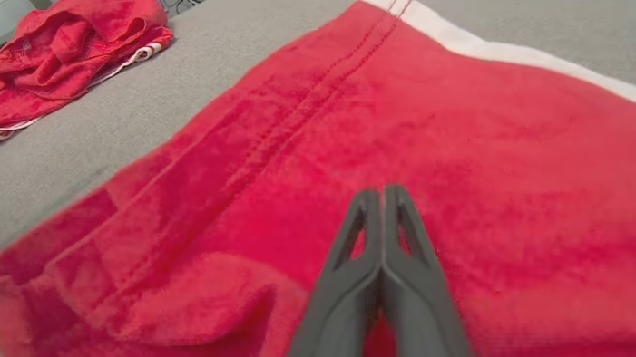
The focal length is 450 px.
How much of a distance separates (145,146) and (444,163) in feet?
0.711

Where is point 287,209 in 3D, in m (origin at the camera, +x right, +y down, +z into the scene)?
(-0.008, 0.008, 0.118)

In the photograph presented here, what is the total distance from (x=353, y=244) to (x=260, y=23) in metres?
0.328

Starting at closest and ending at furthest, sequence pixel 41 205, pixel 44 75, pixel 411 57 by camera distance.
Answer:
1. pixel 411 57
2. pixel 41 205
3. pixel 44 75

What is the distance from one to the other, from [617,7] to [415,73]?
0.533 feet

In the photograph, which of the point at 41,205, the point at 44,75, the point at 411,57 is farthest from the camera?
the point at 44,75

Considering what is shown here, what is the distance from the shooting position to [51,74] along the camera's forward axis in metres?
0.409

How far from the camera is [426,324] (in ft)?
0.213

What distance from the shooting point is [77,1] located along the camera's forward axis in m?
0.424

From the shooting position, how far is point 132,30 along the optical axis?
41.1 cm

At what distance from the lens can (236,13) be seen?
425 millimetres

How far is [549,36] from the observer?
0.207m

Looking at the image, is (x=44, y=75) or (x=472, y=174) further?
(x=44, y=75)

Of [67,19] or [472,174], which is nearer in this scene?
[472,174]

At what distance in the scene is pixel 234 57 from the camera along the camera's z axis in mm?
330

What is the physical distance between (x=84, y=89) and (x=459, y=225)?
1.297 ft

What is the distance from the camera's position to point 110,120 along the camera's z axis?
0.332 metres

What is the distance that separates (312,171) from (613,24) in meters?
0.179

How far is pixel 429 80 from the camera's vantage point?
122 millimetres

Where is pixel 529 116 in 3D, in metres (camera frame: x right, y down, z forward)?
(0.052, -0.016, 0.105)

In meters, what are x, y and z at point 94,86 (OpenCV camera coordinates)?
(-0.194, -0.082, 0.412)

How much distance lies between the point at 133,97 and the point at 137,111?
0.032 m
